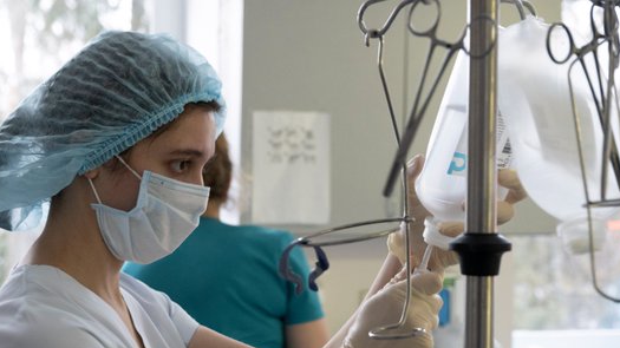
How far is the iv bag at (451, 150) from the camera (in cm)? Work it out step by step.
Edge pixels: (462, 51), (443, 247)
Real span: about 19.5 cm
Span in the image = sqrt((462 - 443)^2 + (247 - 51)^2) = 197 px
Focal length: about 930 px
Distance from the camera = focal length * real span / span in the image = 930 * 19.5 / 197 = 92.1 cm
